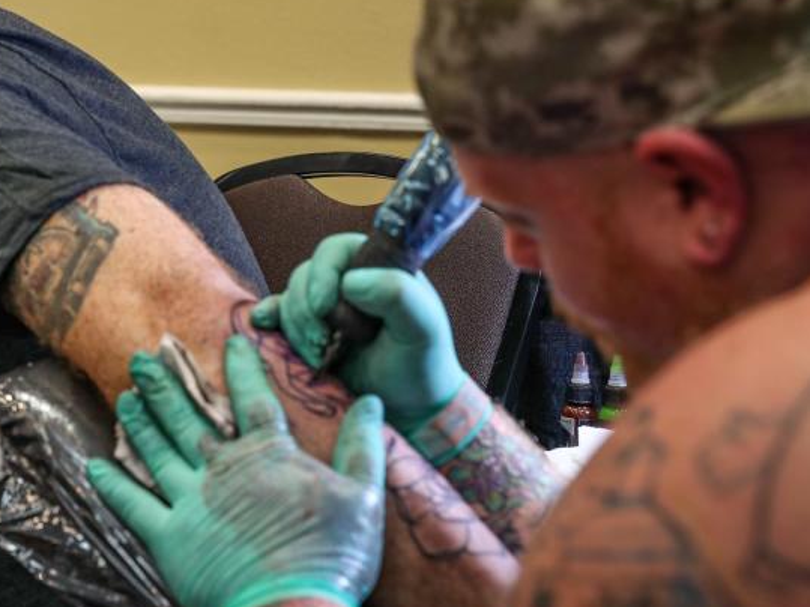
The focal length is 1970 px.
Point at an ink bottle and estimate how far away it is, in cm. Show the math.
Position in the image: (577, 401)
Opposite edges: (571, 446), (583, 352)
Size in pixels = √((583 − 571)² + (446 − 352)²) = 95 px
Actual size ≈ 8.2 cm
Distance from the camera = focal length × actual size / size in pixels = 1970 × 8.2 / 95 = 170.0 cm
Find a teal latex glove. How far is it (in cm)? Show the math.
Position in the image: (397, 343)
Opposite edges: (293, 271), (454, 394)
Size in pixels = √((454 − 293)² + (394 − 271)²) = 203 px
Actual size ≈ 11.8 cm
Distance from the camera = focal length × actual size / size in pixels = 1970 × 11.8 / 203 = 114.5 cm
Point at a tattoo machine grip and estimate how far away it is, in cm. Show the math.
Position in the image: (403, 233)
Opposite edges: (322, 371), (451, 155)
Size in pixels = √((451 − 322)² + (371 − 155)²) = 252 px
Actual size ≈ 14.5 cm
Distance from the camera = focal length × actual size / size in pixels = 1970 × 14.5 / 252 = 113.4 cm
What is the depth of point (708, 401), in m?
0.861
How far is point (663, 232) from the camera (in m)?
0.921
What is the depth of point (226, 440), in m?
1.088
